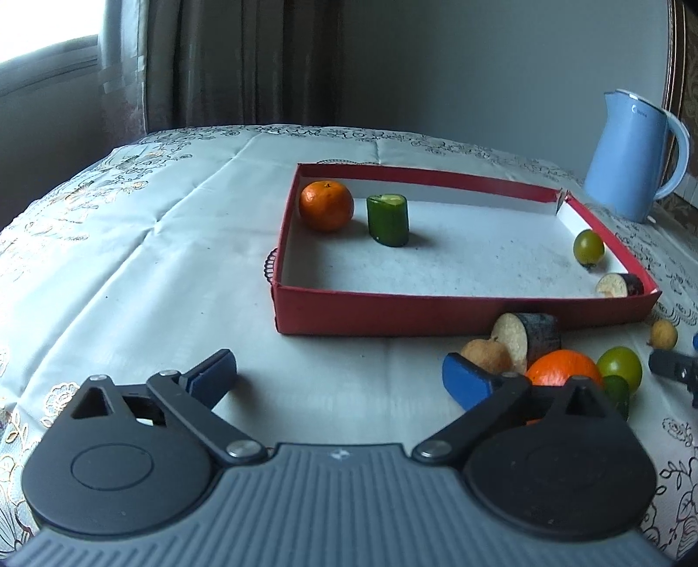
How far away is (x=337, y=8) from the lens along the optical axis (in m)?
0.970

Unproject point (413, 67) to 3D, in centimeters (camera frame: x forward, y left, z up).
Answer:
(101.1, -27.1, 78.1)

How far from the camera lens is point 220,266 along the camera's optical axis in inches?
8.59

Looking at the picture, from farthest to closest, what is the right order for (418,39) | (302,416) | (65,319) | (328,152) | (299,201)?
(418,39), (328,152), (299,201), (65,319), (302,416)

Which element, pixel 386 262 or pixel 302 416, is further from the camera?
pixel 386 262

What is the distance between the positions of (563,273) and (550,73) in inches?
39.98

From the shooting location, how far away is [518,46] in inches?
30.96

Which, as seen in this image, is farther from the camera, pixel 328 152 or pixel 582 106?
pixel 582 106

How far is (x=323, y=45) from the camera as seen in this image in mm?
1042

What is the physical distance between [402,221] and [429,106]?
1061 millimetres

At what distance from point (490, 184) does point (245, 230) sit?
25.6 cm

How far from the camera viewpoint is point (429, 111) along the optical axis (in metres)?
1.083

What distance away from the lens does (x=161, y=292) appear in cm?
19.2

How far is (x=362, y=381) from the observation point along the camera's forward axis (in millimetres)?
154

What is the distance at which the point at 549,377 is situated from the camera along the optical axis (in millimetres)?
115

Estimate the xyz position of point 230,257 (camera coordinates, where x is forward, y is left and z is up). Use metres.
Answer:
(0.228, 0.080, 0.014)

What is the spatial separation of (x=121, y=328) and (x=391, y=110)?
4.058 feet

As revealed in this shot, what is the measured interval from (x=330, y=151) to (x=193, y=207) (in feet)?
0.778

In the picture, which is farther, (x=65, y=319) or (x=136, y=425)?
(x=65, y=319)

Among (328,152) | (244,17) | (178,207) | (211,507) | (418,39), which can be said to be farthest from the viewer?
(418,39)

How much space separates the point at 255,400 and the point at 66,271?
206 mm

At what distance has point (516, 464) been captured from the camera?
0.162 feet

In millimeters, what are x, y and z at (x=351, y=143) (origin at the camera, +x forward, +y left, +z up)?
(487, -17, 212)
